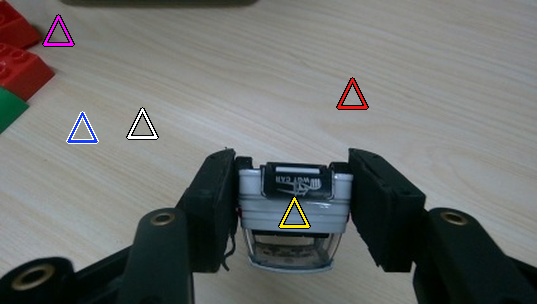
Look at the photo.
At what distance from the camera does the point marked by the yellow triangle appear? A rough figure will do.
Around 9 centimeters
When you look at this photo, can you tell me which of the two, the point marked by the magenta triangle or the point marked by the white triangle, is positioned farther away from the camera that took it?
The point marked by the magenta triangle
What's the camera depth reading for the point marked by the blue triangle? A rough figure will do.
Around 19 centimeters
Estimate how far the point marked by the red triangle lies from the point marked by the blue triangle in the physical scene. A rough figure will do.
Around 20 centimeters
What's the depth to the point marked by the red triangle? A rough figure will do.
Around 21 centimeters
